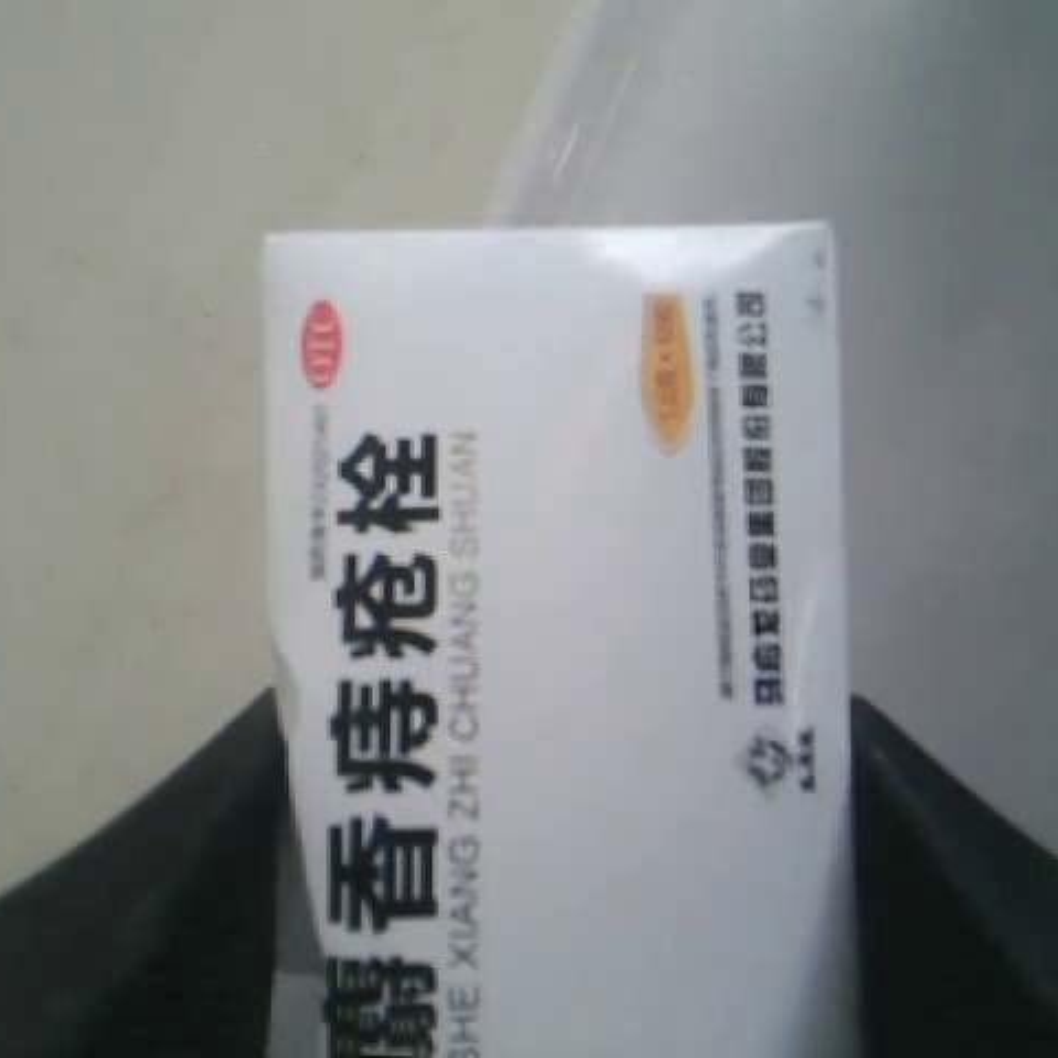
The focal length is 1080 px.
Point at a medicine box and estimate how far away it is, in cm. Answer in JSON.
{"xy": [560, 640], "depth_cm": 9.5}
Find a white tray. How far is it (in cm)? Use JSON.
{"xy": [1056, 397], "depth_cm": 17.5}
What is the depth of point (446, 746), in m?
0.09
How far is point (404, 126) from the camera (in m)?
0.22
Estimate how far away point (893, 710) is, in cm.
17.7
